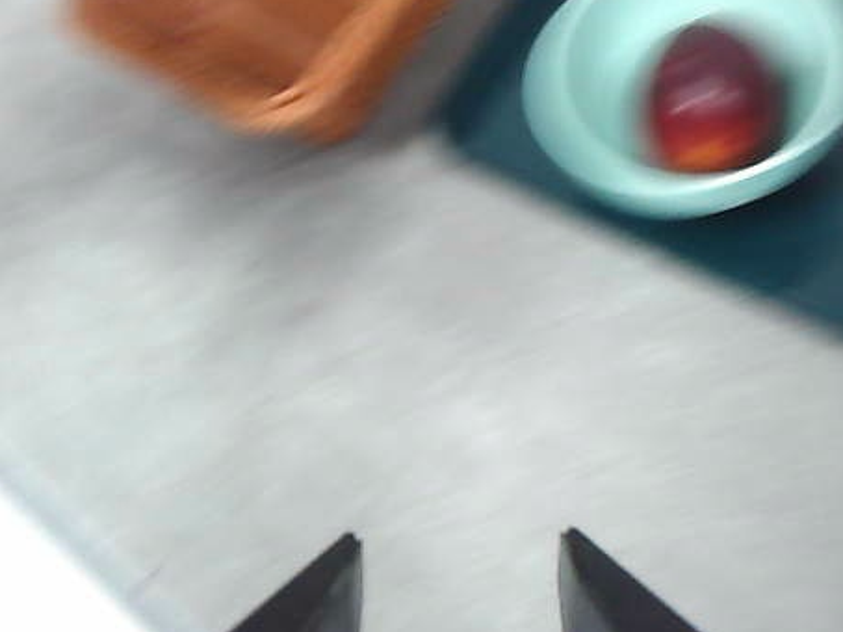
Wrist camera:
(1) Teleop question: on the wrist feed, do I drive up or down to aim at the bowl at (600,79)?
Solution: Up.
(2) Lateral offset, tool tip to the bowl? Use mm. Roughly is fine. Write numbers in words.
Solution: Right sixty-three millimetres.
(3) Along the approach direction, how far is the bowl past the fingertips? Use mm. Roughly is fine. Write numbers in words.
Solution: Two hundred eighty-six millimetres.
